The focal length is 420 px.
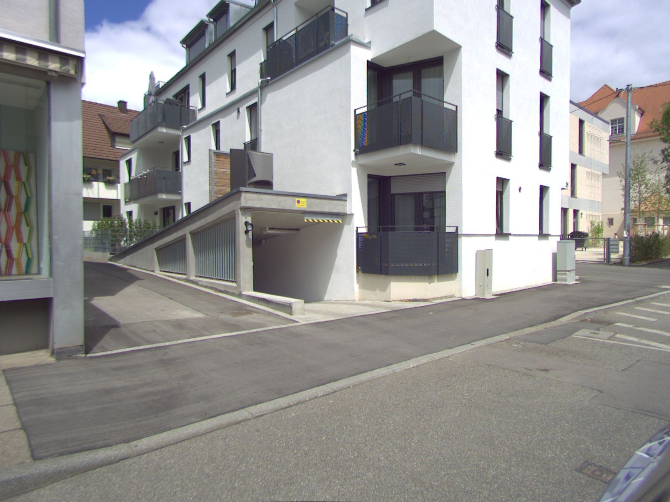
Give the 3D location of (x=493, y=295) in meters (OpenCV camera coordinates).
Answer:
(4.08, 1.10, 10.93)

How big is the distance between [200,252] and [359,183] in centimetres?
460

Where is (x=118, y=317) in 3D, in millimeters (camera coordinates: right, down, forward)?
(-3542, 1048, 6644)

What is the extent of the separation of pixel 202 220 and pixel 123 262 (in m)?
7.60

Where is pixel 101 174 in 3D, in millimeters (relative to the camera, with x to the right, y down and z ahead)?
(-18232, -5744, 31544)

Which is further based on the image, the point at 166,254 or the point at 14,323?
the point at 166,254

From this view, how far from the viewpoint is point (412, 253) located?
10003 mm

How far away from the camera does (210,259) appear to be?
10.6 metres

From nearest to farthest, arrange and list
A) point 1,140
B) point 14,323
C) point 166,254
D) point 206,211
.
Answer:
point 14,323 < point 1,140 < point 206,211 < point 166,254

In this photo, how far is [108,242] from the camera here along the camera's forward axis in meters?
18.0

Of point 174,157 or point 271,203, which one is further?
point 174,157

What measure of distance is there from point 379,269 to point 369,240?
0.76 meters

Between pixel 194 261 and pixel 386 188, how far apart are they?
18.7 feet

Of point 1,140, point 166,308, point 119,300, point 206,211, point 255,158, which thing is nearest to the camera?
point 1,140

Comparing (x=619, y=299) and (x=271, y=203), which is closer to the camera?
(x=271, y=203)

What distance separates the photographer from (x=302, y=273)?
41.2 ft

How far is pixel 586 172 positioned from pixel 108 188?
38323mm

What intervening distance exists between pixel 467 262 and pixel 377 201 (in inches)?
126

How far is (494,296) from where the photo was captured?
1067cm

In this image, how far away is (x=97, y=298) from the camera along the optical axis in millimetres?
8341

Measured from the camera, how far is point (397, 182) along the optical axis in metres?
11.6

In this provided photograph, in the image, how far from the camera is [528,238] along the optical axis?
13.2m

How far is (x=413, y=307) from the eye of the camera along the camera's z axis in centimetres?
892
